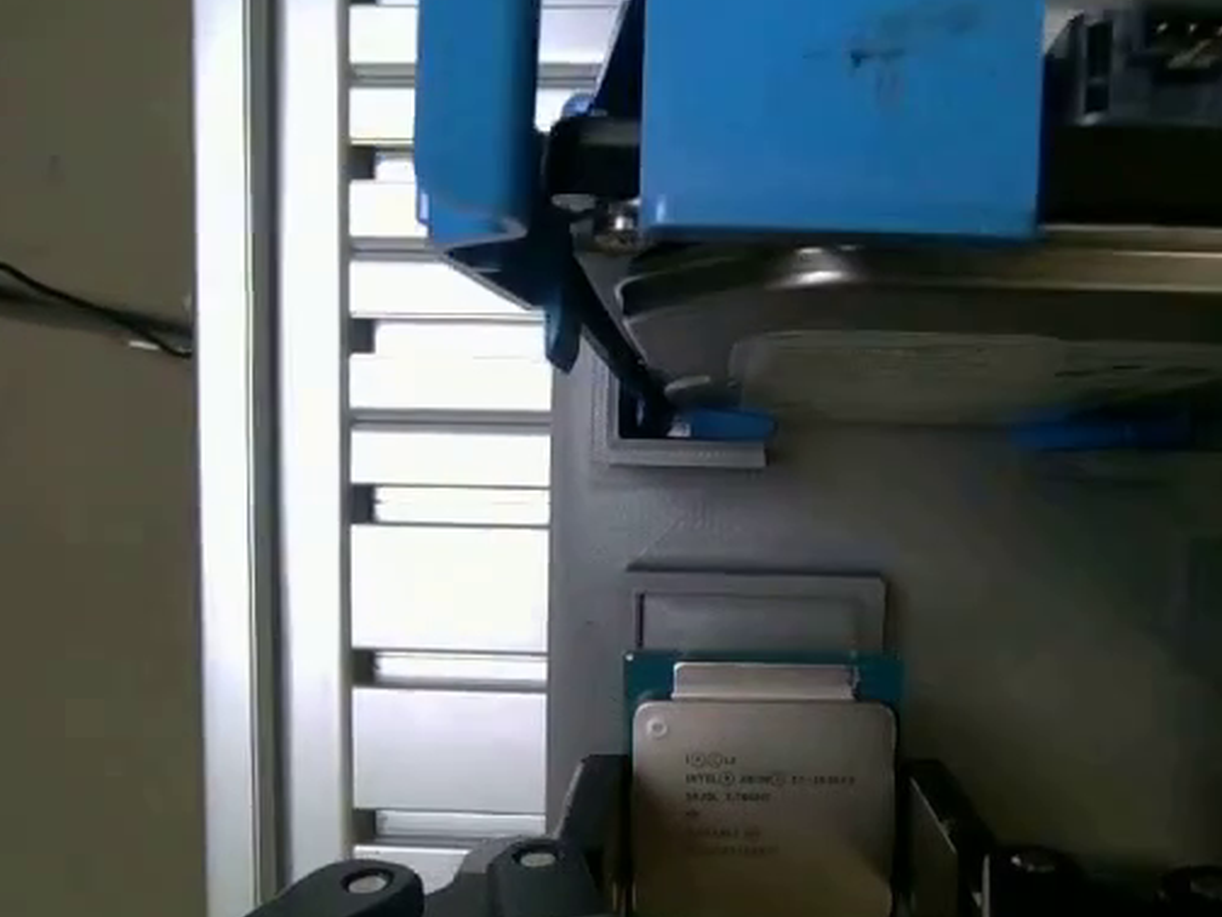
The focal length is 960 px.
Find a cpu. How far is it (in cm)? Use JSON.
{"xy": [760, 806], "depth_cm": 13.6}
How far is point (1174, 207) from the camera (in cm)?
6.4
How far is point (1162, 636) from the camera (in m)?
0.210
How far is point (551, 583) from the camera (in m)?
0.214
